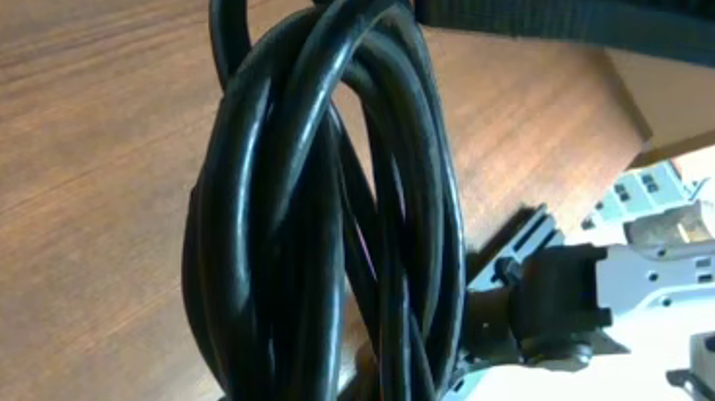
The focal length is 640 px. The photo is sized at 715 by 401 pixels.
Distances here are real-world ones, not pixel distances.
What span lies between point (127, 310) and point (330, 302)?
0.375 m

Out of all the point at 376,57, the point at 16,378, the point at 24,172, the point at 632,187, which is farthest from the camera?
the point at 632,187

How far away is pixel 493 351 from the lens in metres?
0.524

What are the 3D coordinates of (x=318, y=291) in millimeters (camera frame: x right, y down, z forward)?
(-5, 12, 83)

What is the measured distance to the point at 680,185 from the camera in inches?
87.03

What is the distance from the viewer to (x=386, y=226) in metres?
0.117

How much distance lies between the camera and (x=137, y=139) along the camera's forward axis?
460mm

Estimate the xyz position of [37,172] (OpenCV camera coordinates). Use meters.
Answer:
(-0.216, -0.019, 0.407)

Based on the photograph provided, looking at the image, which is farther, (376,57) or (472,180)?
(472,180)

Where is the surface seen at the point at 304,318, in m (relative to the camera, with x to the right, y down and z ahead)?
(-0.007, 0.015, 0.082)

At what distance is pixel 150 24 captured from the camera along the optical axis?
1.629 ft

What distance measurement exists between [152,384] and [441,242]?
1.163 feet

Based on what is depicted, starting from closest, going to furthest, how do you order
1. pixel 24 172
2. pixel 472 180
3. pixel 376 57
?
pixel 376 57, pixel 24 172, pixel 472 180

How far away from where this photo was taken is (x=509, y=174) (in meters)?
0.732

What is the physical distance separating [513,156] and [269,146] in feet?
2.270

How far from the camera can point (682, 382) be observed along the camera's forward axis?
2661 millimetres

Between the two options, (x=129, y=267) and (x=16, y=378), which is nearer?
(x=16, y=378)

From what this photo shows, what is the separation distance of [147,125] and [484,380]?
388mm

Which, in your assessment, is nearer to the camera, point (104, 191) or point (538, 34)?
point (538, 34)

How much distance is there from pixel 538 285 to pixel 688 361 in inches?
108.01

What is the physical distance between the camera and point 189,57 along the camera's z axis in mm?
510

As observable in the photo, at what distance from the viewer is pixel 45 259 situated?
15.52 inches

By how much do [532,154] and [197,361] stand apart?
1.604ft
